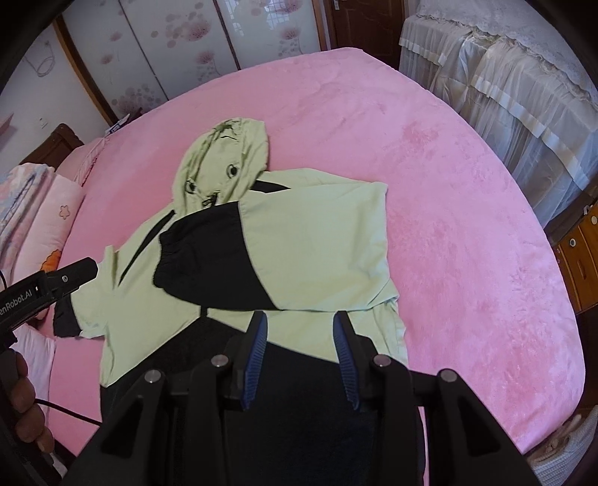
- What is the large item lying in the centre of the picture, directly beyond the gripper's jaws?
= It is a pale green and black hooded jacket.
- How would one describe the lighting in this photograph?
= Moderate indoor lighting, with dark corners.
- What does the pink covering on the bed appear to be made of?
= It appears to be made of a soft, plush fabric.
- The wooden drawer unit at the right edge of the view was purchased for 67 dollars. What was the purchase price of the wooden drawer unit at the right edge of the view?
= The wooden drawer unit was purchased for 67 dollars.
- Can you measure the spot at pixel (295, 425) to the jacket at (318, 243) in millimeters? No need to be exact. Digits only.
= 239
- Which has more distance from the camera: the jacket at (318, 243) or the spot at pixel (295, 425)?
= jacket at (318, 243)
